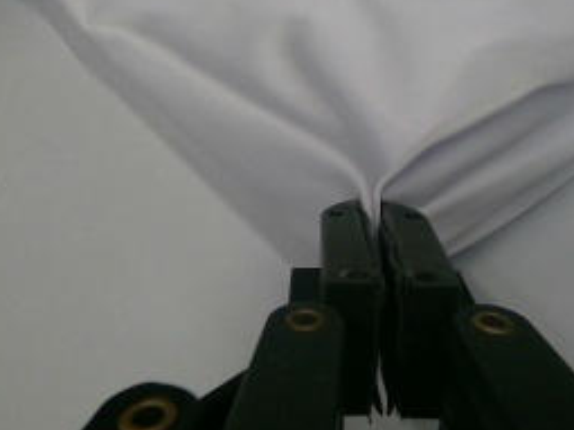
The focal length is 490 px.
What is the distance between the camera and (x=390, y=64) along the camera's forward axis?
122 millimetres

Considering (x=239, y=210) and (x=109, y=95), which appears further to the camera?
(x=109, y=95)

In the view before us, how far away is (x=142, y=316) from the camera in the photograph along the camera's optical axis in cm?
12.1

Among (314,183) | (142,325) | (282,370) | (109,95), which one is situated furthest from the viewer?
(109,95)

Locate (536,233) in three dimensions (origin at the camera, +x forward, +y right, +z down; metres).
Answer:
(0.122, 0.065, 0.005)

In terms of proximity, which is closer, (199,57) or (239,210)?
(239,210)

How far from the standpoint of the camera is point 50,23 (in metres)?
0.17

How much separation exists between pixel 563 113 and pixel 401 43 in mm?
45

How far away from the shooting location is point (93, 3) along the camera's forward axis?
14.7cm

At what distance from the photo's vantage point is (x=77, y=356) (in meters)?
0.12

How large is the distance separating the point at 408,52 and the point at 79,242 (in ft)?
0.33

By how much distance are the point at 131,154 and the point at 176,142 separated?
29 millimetres

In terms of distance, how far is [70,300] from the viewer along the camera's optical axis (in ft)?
0.41

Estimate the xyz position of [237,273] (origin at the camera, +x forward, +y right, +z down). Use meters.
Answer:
(0.121, -0.012, 0.014)

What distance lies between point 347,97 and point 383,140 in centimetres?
1.7

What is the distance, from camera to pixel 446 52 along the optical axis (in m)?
0.12

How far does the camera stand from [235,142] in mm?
110

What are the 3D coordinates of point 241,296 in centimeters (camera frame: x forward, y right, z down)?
(12.0, -1.1, 2.0)

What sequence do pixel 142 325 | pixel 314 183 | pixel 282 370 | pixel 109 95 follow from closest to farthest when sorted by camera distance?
pixel 282 370 < pixel 314 183 < pixel 142 325 < pixel 109 95

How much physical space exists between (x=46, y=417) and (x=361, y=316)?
0.08 m

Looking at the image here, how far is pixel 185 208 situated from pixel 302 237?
4.8cm

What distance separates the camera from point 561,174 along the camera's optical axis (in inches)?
3.93

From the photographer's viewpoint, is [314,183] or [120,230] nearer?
[314,183]
